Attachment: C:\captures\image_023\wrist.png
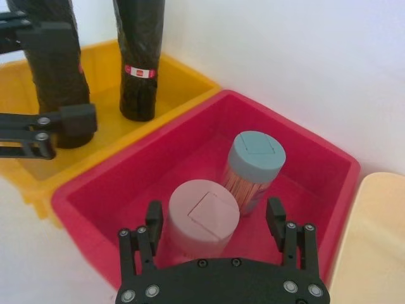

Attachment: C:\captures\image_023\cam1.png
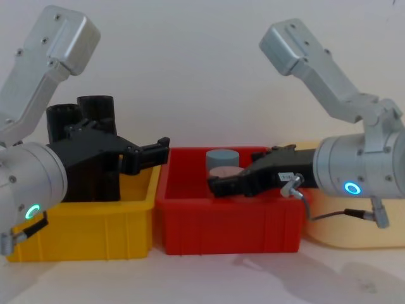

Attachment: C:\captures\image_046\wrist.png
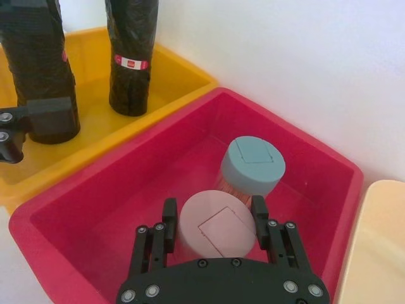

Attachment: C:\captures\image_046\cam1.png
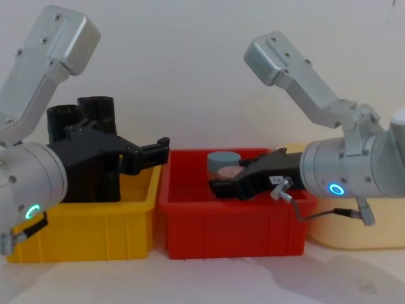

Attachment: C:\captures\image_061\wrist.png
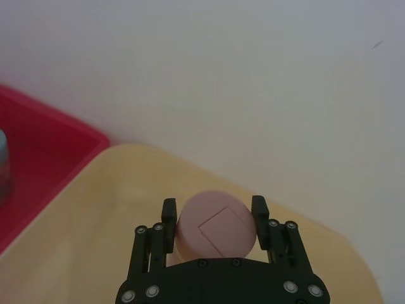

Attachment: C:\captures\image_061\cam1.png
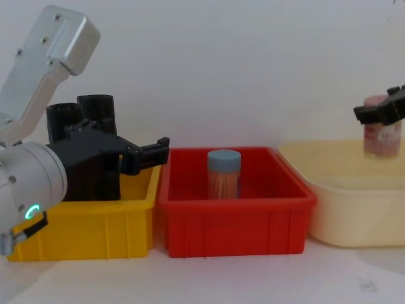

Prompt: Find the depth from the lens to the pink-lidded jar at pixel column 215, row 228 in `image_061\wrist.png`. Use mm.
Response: 139 mm.

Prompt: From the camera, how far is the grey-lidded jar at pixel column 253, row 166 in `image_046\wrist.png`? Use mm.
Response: 185 mm.

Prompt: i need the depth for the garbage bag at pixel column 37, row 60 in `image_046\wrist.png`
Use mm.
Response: 190 mm.

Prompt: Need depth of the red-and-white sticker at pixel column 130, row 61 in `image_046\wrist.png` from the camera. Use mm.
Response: 253 mm.

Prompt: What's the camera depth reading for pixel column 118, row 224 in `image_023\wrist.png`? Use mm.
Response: 224 mm.

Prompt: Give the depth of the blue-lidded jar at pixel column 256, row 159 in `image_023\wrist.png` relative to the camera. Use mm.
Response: 206 mm.

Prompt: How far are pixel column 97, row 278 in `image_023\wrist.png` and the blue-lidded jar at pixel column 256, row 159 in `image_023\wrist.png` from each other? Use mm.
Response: 161 mm.

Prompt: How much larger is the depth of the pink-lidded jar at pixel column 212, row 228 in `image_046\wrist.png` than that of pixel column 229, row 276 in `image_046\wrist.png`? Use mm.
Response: 42 mm.

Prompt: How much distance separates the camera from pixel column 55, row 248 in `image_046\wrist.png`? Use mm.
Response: 130 mm.

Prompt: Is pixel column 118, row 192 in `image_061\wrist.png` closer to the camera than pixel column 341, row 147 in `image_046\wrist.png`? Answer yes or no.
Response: No.

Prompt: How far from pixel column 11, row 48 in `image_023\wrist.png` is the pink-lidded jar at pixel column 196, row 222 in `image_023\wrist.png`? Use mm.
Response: 169 mm.

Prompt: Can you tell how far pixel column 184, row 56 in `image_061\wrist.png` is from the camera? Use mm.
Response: 232 mm.

